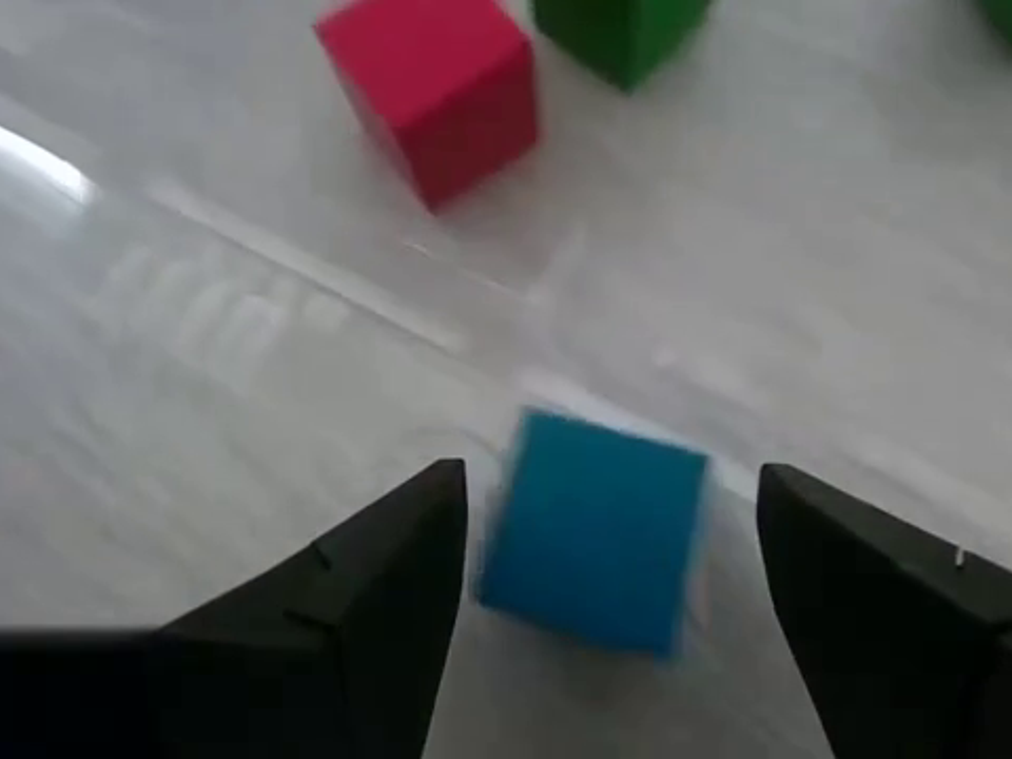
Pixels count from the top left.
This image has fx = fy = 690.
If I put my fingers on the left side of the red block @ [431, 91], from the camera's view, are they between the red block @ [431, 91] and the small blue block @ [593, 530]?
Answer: No
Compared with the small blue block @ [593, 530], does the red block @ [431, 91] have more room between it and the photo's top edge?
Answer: No
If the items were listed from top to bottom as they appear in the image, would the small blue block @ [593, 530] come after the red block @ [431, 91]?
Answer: Yes
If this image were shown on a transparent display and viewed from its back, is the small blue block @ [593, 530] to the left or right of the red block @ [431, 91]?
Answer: Left
